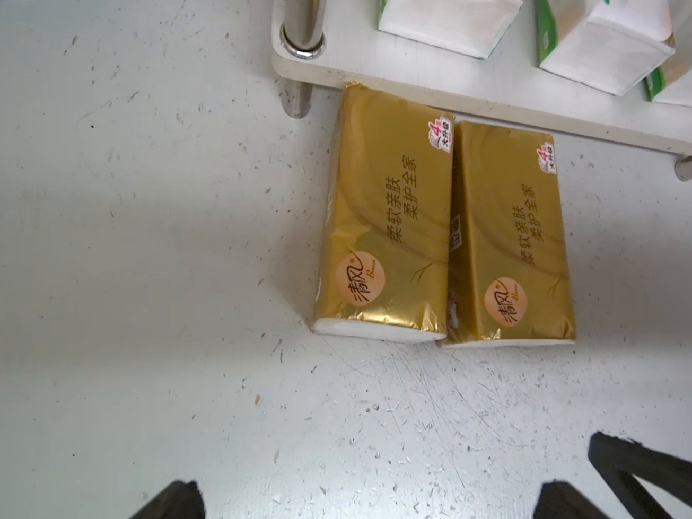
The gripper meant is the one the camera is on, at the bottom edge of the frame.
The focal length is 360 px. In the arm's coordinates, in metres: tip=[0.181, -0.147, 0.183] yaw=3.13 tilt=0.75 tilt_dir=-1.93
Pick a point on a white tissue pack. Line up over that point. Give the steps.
White tissue pack: at (603, 22)
Spot straight below the gripper: (296, 427)
Offset right in the image ≈ 0.193 m
Offset up in the image ≈ 0.267 m
Image right, in the arm's axes = (cos(yaw), sin(yaw)) = (cos(3.13), sin(3.13)) = (-1.000, 0.012)
Image up, in the arm's axes = (-sin(yaw), cos(yaw)) = (-0.012, -1.000)
Move = offset right × image right + offset up × image up = 0.193 × (-1.000, 0.012) + 0.267 × (-0.012, -1.000) = (-0.196, -0.265) m
New position = tip + move = (0.181, -0.147) + (-0.196, -0.265) = (-0.015, -0.412) m
Distance to move = √((-0.196)² + (-0.265)²) = 0.330 m
Lined up already (within 0.02 m)? 0.330 ≥ 0.02, so no
